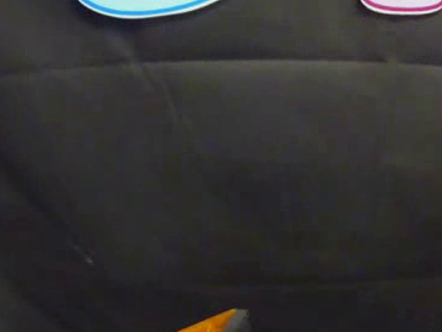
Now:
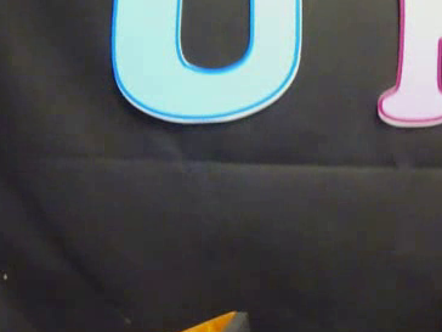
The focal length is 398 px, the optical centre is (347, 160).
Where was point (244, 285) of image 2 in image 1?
[216, 213]
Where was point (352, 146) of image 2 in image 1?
[331, 38]
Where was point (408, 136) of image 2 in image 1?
[395, 28]
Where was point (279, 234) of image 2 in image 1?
[249, 144]
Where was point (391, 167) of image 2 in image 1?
[377, 62]
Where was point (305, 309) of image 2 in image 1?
[283, 237]
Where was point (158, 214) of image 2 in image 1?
[113, 129]
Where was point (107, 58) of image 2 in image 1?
out of view
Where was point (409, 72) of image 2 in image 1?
out of view
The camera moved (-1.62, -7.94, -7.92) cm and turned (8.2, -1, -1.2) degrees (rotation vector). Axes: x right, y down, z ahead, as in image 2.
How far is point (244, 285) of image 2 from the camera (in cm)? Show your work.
Same point in image 1: (216, 213)
Lens distortion: too large to triangulate
Depth ≈ 58.7 cm
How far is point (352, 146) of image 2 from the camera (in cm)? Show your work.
Same point in image 1: (331, 38)
Lens distortion: too large to triangulate
Depth ≈ 56.5 cm
